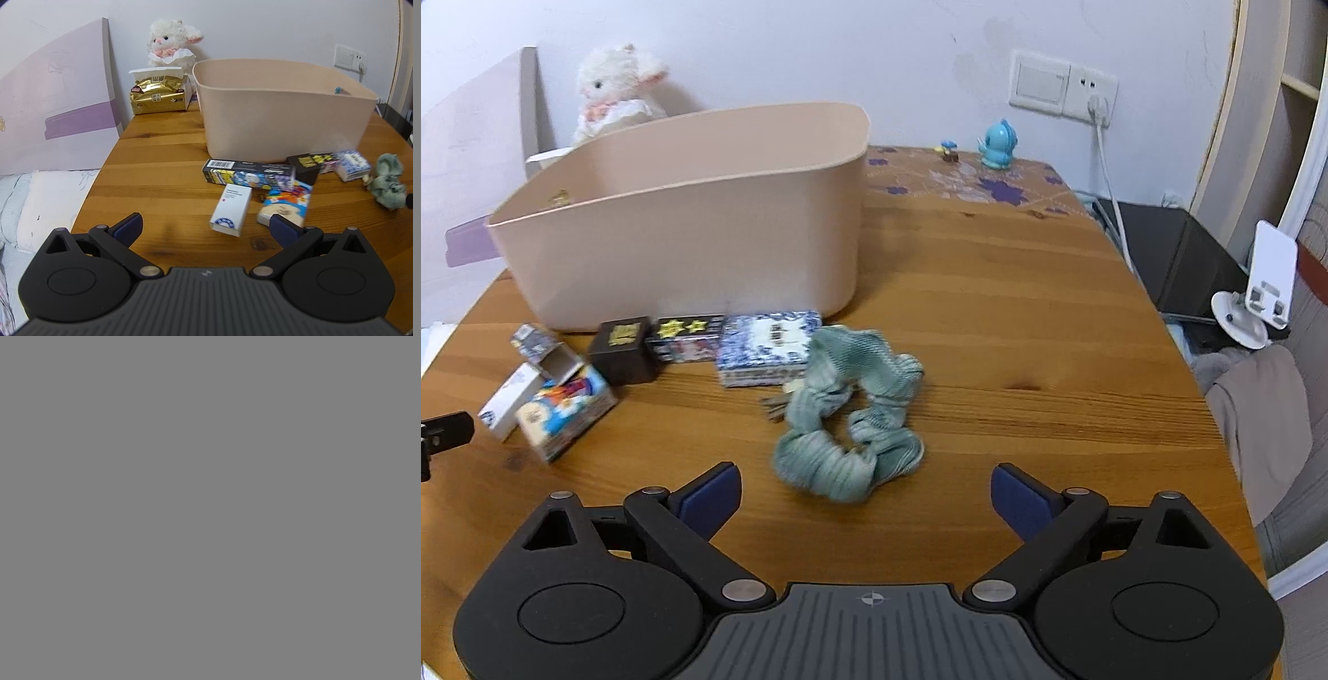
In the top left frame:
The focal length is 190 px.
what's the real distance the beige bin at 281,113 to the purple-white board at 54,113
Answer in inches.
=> 30.4
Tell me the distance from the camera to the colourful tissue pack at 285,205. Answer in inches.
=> 7.6
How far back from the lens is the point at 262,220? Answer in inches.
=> 7.8
